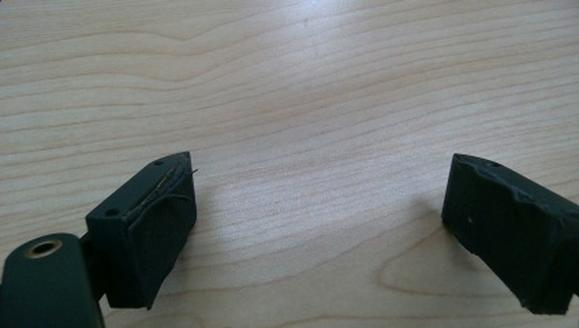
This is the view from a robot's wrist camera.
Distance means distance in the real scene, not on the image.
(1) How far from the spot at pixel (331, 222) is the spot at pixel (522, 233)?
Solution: 5.1 cm
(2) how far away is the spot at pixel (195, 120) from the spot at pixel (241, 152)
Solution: 2.3 cm
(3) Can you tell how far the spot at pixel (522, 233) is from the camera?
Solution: 6.3 cm
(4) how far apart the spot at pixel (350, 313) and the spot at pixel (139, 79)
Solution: 12.1 cm
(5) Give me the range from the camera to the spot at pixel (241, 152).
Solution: 11.1 cm
